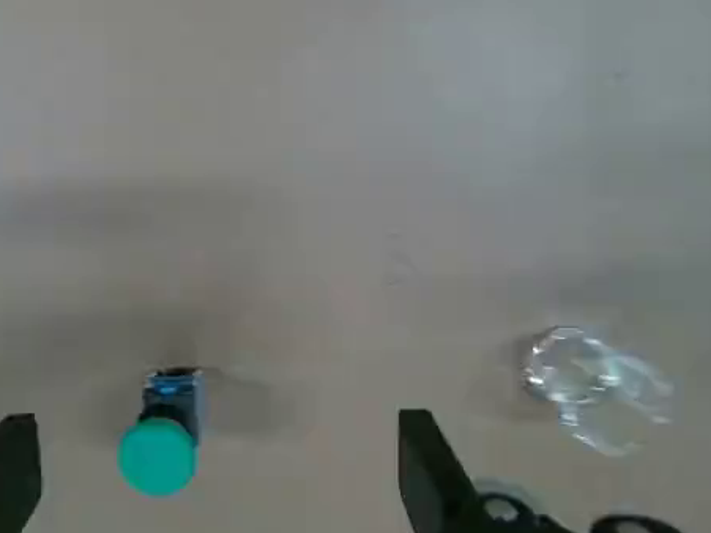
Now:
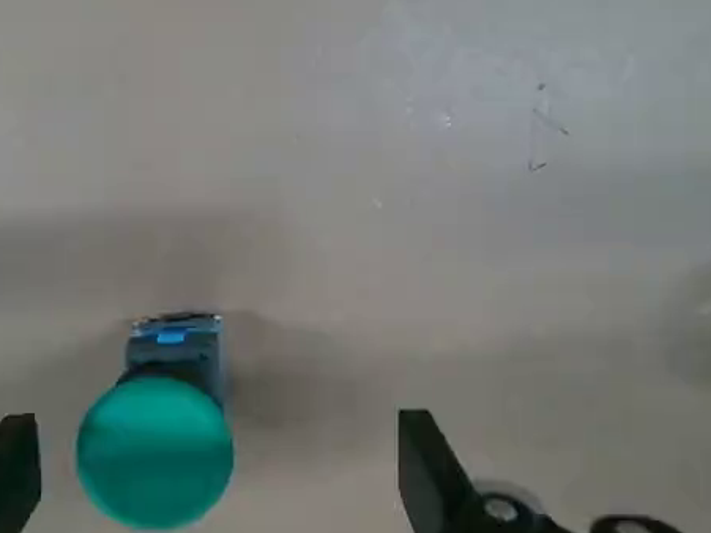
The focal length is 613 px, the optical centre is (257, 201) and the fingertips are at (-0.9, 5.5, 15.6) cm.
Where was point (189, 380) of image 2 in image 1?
[179, 420]
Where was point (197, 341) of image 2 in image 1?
[184, 392]
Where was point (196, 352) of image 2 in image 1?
[183, 399]
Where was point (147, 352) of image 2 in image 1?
[155, 397]
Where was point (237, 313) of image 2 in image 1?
[212, 368]
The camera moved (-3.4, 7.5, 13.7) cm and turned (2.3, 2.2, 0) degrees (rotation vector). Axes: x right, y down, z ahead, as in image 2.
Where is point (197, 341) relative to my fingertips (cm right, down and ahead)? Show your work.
Match in image 1: (184, 392)
Lens distortion: small
Without the rotation = (184, 392) rotated by (-2.3, -2.2, 0) degrees = (159, 420)
Parallax in y = 420 - 341 = 79 px
Pixels from centre = 420 - 201 = 219 px
Depth = (focal length * move down - pixels from centre * move ahead) / parallax = (613 * 7.5 - 219 * 13.7) / 79 = (4597.5 - 3000.3) / 79 = 1597.2 / 79 = 20.2 cm
Right of the camera = (x - centre x) * depth / focal length = (197 - 257) * 20.2 / 613 = -2.0 cm
Down from the camera = (y - centre y) * depth / focal length = (341 - 201) * 20.2 / 613 = 4.6 cm
From the fingertips = (right, down, depth) - fingertips = (-2.0, 4.6, 20.2) - (-0.9, 5.5, 15.6) = (-1.1, -0.9, 4.6) cm
If I closed now, would that point be between the fingertips? no
